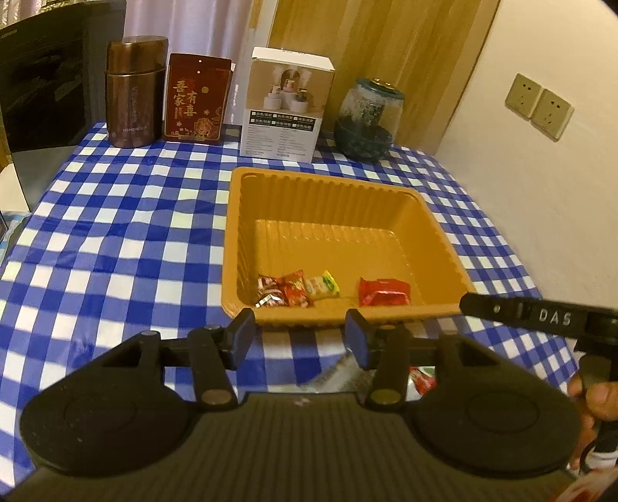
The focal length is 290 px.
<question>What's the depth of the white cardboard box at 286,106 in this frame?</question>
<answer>43.2 cm.</answer>
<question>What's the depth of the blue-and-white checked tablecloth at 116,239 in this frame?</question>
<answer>29.4 cm.</answer>
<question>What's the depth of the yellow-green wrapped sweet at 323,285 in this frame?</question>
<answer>31.4 cm.</answer>
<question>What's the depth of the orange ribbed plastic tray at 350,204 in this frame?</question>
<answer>39.6 cm.</answer>
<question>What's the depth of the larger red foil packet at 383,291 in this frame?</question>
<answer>30.3 cm.</answer>
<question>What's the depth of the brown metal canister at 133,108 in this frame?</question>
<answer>38.4 cm.</answer>
